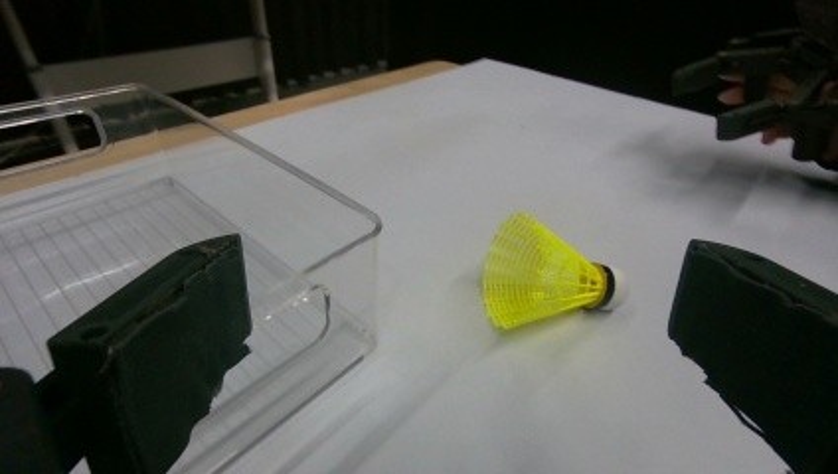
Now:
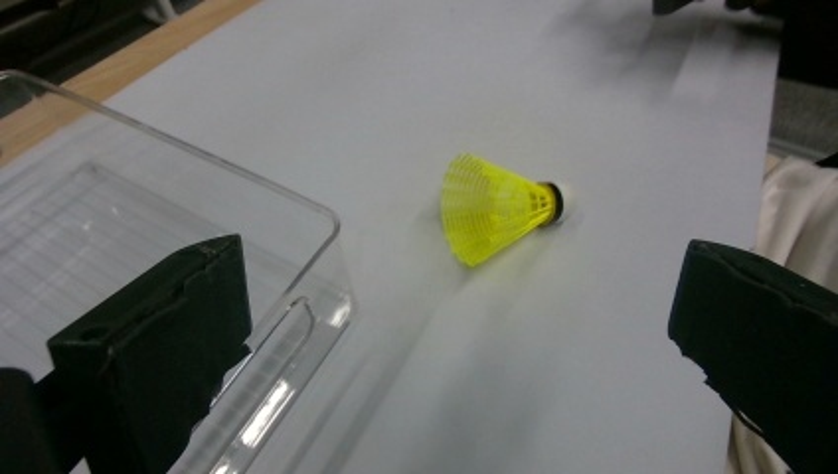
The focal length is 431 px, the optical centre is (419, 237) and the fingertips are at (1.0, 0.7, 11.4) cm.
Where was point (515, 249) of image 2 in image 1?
[556, 326]
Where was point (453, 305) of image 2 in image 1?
[479, 366]
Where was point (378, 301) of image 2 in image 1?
[399, 345]
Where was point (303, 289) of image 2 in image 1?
[326, 279]
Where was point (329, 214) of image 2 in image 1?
[372, 217]
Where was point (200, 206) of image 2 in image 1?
[251, 223]
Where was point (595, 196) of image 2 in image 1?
[650, 293]
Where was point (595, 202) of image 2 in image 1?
[650, 298]
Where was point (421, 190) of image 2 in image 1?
[466, 256]
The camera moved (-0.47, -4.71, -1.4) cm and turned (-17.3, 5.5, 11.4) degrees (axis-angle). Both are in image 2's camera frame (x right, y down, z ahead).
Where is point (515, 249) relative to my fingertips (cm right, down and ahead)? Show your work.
Same point in image 1: (556, 326)
Lens distortion: small
Without the rotation = (556, 326) rotated by (17.3, -5.5, -11.4) degrees = (512, 171)
Shift in y = 171 − 249 = -78 px
Pixels from centre = 171 − 237 = -66 px
Depth = (focal length × move down − pixels from centre × move ahead) ÷ shift = (431 × (-4.71) − (-66) × (-1.4)) ÷ (-78) = (-2030.01 − 92.4) ÷ (-78) = -2122.41 ÷ (-78) = 27.2 cm
Right of the camera = (x − centre x) × depth ÷ focal length = (515 − 419) × 27.2 ÷ 431 = 6.1 cm
Down from the camera = (y − centre y) × depth ÷ focal length = (249 − 237) × 27.2 ÷ 431 = 0.8 cm
From the fingertips = (right, down, depth) − fingertips = (6.1, 0.8, 27.2) − (1.0, 0.7, 11.4) = (5.1, 0.1, 15.8) cm
Between the fingers? no
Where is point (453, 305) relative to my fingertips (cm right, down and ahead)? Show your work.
Same point in image 1: (479, 366)
Lens distortion: small
Without the rotation = (479, 366) rotated by (17.3, -5.5, -11.4) degrees = (446, 223)
Shift in y = 223 − 305 = -82 px
Pixels from centre = 223 − 237 = -14 px
Depth = (focal length × move down − pixels from centre × move ahead) ÷ shift = (431 × (-4.71) − (-14) × (-1.4)) ÷ (-82) = (-2030.01 − 19.6) ÷ (-82) = -2049.61 ÷ (-82) = 25.0 cm
Right of the camera = (x − centre x) × depth ÷ focal length = (453 − 419) × 25.0 ÷ 431 = 2.0 cm
Down from the camera = (y − centre y) × depth ÷ focal length = (305 − 237) × 25.0 ÷ 431 = 3.9 cm
From the fingertips = (right, down, depth) − fingertips = (2.0, 3.9, 25.0) − (1.0, 0.7, 11.4) = (1.0, 3.2, 13.6) cm
Between the fingers? no
